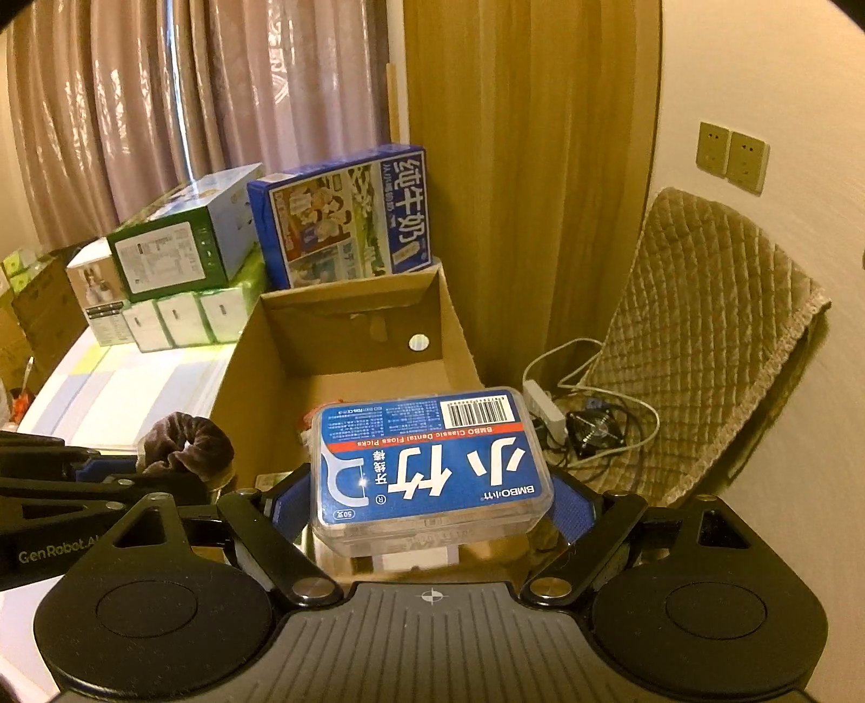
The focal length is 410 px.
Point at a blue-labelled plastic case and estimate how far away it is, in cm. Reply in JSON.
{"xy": [425, 472], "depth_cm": 12.4}
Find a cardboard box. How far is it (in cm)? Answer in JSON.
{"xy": [346, 218], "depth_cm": 58.0}
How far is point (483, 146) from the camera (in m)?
0.66
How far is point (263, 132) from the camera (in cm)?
124.0
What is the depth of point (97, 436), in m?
0.45
